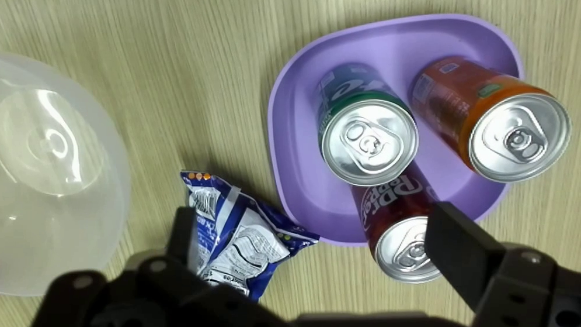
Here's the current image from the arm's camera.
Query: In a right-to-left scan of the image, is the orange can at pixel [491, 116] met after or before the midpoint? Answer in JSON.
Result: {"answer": "before"}
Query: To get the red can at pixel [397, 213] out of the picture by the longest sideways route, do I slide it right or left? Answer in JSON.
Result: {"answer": "left"}
